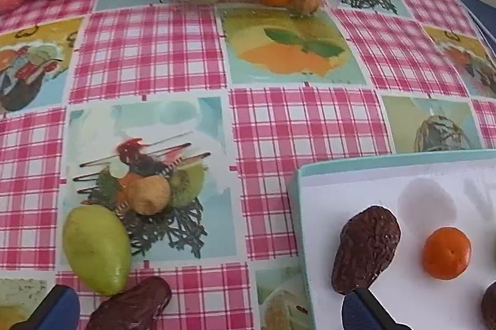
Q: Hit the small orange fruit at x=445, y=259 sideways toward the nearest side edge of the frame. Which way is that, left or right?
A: right
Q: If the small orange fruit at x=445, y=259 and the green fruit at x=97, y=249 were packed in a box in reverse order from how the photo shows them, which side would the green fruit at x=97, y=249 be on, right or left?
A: right
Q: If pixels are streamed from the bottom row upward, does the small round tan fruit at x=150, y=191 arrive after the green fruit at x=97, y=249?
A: yes
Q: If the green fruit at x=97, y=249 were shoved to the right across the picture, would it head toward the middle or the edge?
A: the middle
